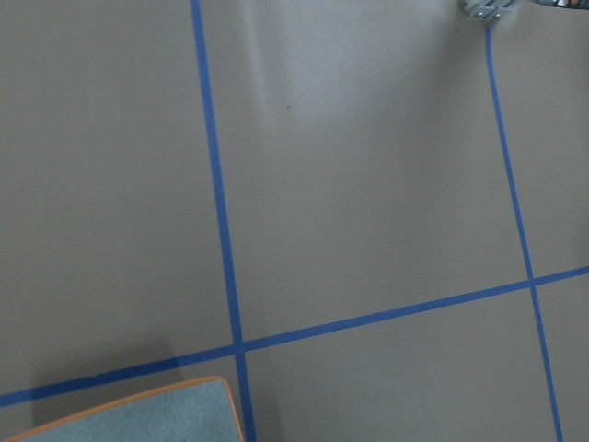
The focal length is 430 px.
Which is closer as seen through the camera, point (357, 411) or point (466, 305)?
point (357, 411)

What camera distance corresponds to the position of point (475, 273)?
0.545 metres

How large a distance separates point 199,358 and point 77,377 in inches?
4.24

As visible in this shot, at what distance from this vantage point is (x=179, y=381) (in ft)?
1.350

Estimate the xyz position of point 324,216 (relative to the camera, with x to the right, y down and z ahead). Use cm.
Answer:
(3.4, -0.7, 48.4)

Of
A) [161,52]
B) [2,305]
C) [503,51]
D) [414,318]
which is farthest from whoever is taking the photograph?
[503,51]

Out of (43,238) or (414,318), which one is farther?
(414,318)

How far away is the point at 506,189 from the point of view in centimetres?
57.9

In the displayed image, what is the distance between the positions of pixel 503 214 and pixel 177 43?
458mm

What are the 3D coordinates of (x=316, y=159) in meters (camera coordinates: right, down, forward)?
(0.025, -0.072, 0.489)

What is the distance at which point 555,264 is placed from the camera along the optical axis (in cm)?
59.2

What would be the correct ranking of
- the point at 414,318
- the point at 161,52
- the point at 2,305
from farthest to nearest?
1. the point at 414,318
2. the point at 161,52
3. the point at 2,305

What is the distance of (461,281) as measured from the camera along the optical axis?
53.6 cm

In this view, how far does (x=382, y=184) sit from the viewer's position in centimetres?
51.5

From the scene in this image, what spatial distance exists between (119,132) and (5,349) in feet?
0.720

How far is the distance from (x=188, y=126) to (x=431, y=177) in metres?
0.302

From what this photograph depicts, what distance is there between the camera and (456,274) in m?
0.535

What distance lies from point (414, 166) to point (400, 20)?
7.59 inches

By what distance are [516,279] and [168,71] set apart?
1.639 ft

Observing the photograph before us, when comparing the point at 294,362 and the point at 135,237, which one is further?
the point at 294,362

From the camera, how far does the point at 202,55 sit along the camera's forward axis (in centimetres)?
45.8

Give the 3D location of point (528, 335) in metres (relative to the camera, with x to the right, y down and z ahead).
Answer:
(0.308, 0.149, 0.561)

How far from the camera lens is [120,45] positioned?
43.1cm
